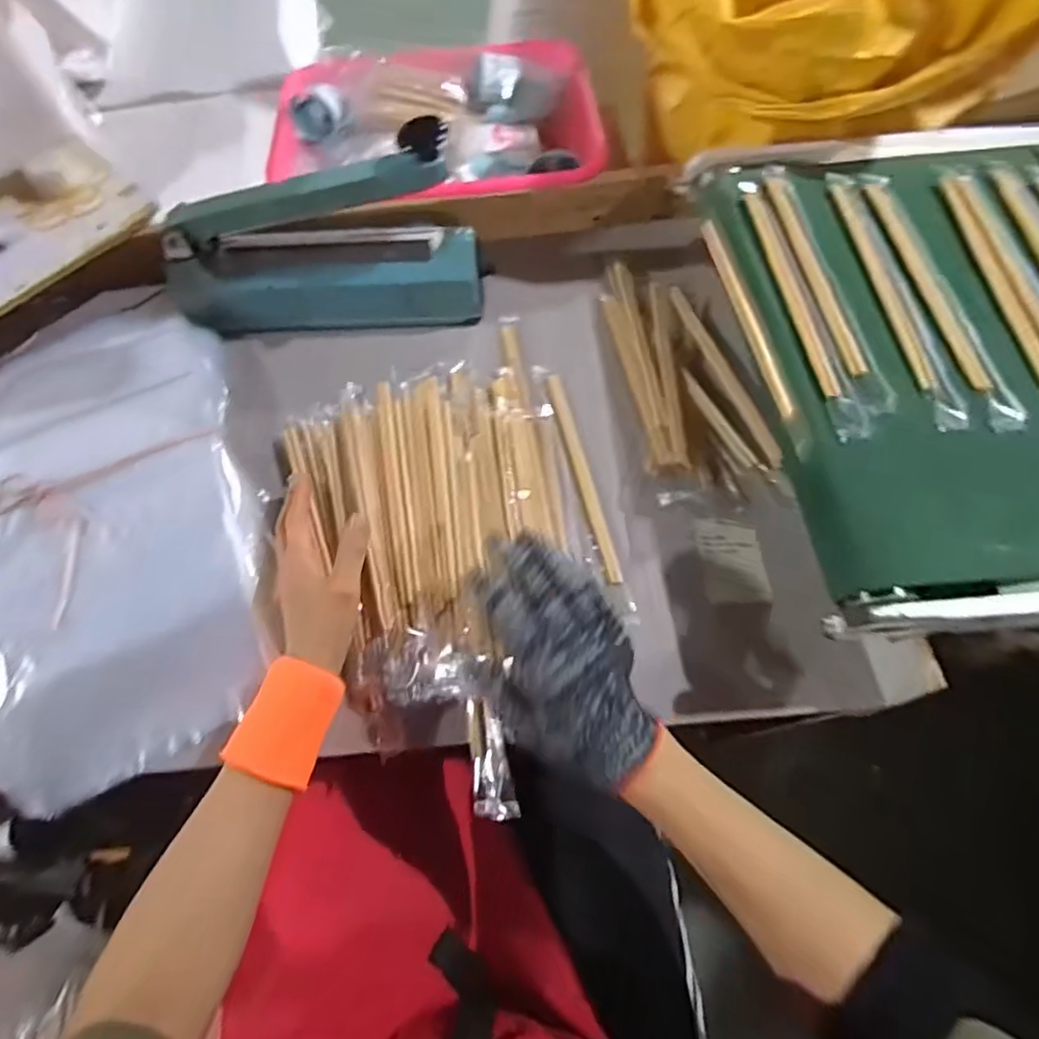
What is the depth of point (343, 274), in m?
0.548
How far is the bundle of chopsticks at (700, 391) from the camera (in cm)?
58.3
